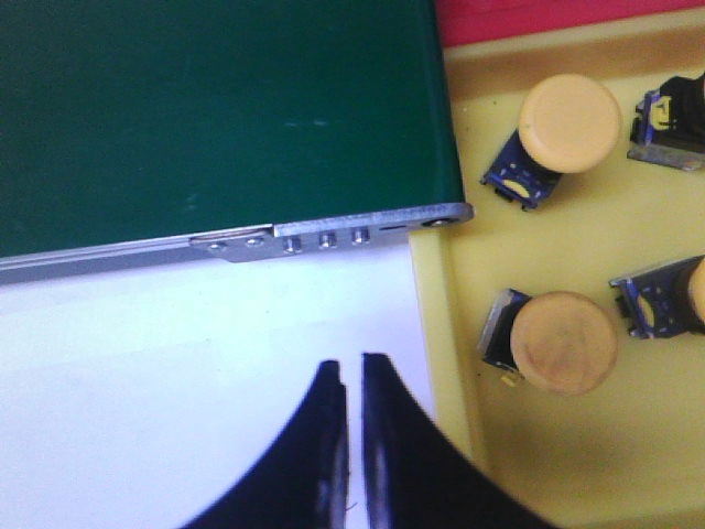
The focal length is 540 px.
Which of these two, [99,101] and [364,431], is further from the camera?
[99,101]

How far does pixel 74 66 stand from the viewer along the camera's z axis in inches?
8.83

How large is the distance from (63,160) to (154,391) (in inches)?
4.90

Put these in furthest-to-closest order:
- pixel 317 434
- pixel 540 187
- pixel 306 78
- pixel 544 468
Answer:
pixel 544 468 > pixel 540 187 > pixel 306 78 > pixel 317 434

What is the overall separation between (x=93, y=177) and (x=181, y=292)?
8.5cm

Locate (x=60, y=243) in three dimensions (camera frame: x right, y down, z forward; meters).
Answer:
(-0.115, -0.003, 0.217)

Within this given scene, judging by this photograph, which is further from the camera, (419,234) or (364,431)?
(419,234)

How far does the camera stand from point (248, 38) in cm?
22.4

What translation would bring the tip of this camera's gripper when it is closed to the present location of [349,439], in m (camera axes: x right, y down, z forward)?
(-0.003, 0.000, -0.023)

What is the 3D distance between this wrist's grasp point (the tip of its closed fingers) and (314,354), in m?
0.165

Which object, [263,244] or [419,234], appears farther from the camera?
[419,234]

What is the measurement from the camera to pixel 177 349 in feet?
0.924

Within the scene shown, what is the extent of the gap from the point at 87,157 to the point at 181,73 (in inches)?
1.99

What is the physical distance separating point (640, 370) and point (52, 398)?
0.972ft

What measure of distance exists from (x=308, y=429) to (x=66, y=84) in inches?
7.93

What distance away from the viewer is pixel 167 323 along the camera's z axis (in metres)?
0.284

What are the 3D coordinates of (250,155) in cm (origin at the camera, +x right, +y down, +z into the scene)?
(-3.9, -3.8, 21.8)

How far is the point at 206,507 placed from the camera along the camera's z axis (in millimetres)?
272

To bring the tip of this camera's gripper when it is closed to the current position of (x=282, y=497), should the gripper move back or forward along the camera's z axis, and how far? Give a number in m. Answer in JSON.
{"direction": "back", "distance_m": 0.050}

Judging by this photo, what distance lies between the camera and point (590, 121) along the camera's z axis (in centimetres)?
20.6

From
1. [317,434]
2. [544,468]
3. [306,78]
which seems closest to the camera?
[317,434]

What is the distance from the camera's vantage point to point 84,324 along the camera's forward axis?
285 millimetres

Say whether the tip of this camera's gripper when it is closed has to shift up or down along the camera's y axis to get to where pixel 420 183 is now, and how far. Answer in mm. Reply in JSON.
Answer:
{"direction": "up", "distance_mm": 59}

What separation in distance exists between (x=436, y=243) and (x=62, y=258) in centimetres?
15.9

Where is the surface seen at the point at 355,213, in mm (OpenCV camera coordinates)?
(3, -15, 214)

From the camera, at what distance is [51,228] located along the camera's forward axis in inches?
8.57

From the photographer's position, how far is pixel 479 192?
28.3 cm
